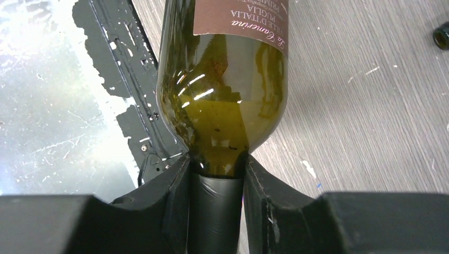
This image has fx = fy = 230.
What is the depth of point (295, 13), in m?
0.295
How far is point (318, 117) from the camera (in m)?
0.308
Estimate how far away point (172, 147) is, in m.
0.371
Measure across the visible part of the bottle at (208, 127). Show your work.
Actual size ≈ 5.7 cm
Edges: (167, 127), (275, 127)
Size in pixels = 275 − 167 = 108 px
